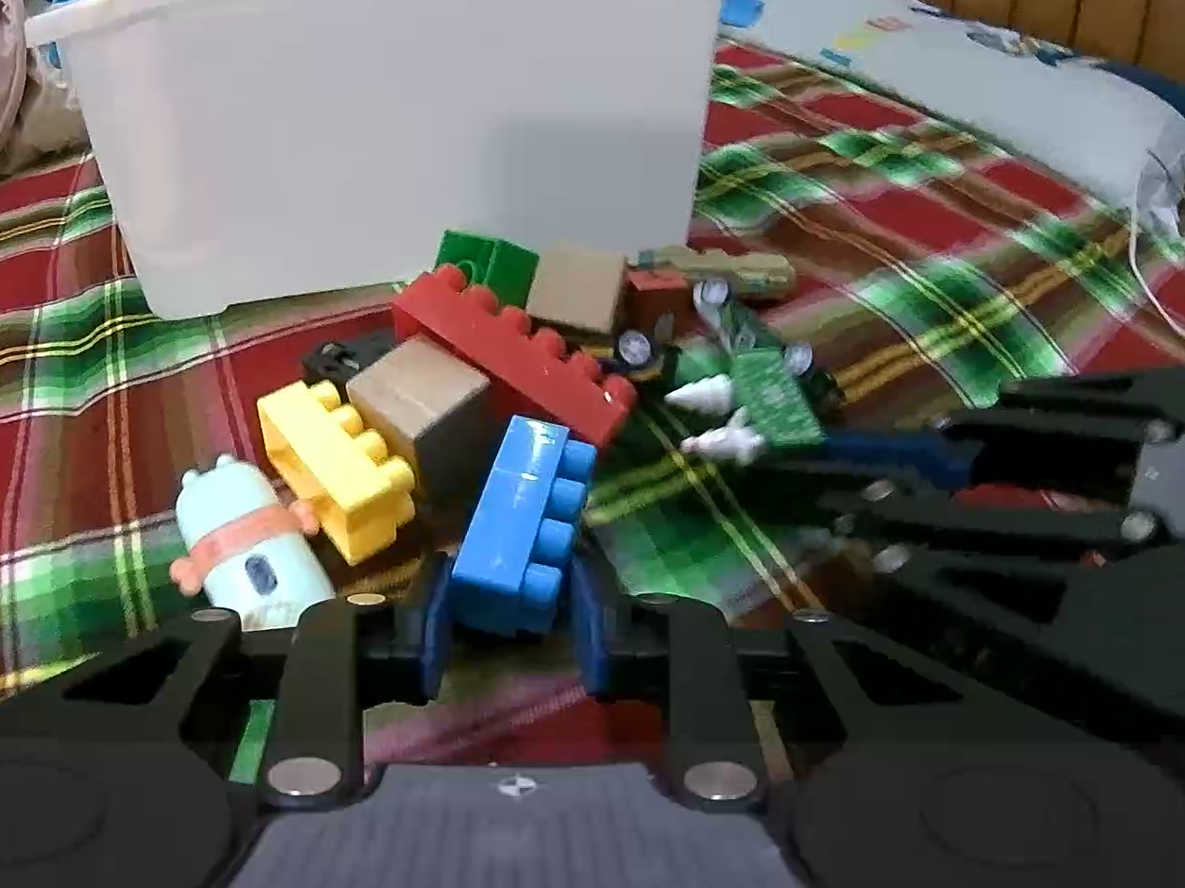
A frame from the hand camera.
The blue brick at [525, 527] stays where it is. Does the pillow at [1012, 88] need to be moved left or right to reach it?
=> left
Taking the yellow brick at [332, 461] as the fixed target, in which direction, right or left, must the red brick at [521, 352] travel within the frame?
=> left
Is the pillow at [1012, 88] at a larger or smaller distance from the camera than the blue brick at [525, 527]? Say farther or closer.
=> farther
In the image, to move the pillow at [1012, 88] to the yellow brick at [332, 461], is the direction down or up?
=> down
